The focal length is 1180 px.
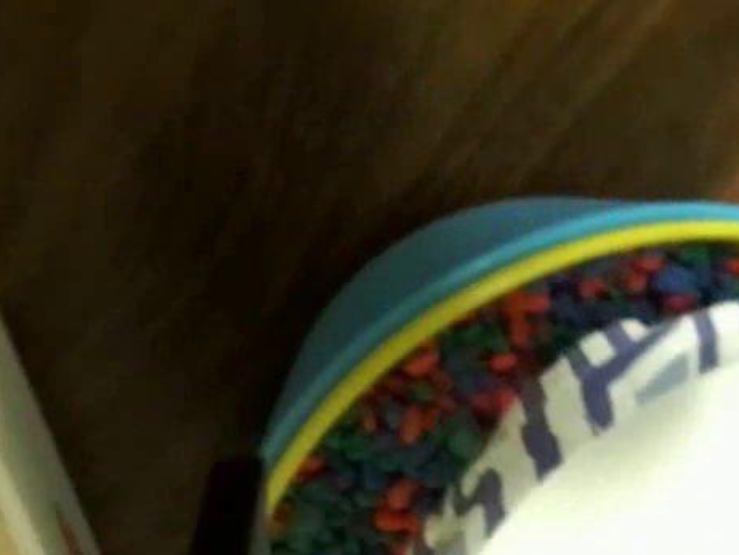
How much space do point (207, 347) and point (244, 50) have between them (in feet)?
0.252

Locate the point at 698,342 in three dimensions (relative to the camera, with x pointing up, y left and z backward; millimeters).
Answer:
(-11, -57, -206)

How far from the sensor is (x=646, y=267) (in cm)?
24.9

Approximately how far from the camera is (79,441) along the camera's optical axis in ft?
0.980

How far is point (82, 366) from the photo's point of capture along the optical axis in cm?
28.7

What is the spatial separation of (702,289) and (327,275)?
0.092 m

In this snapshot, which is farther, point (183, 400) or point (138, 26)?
point (183, 400)

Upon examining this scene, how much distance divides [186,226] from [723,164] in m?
0.141

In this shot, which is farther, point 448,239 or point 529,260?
point 448,239

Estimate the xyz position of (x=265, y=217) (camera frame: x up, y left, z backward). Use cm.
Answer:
(1.4, 2.5, -28.1)

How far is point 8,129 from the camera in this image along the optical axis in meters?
0.252

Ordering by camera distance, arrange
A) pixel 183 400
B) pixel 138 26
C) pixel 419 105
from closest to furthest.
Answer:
pixel 138 26 → pixel 419 105 → pixel 183 400

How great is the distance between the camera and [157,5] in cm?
24.9

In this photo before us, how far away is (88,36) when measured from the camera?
0.813ft

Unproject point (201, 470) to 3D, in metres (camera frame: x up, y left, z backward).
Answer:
(-0.053, 0.046, -0.315)

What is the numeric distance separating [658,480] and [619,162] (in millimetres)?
82

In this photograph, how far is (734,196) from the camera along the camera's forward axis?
1.047ft

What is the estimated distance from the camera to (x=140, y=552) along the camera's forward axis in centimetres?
32.4

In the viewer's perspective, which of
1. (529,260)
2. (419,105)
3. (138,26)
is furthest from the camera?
(419,105)

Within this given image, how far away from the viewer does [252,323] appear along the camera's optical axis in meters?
0.296

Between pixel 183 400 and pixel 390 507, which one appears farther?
pixel 183 400

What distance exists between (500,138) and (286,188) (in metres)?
0.054

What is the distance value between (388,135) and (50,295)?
0.088m
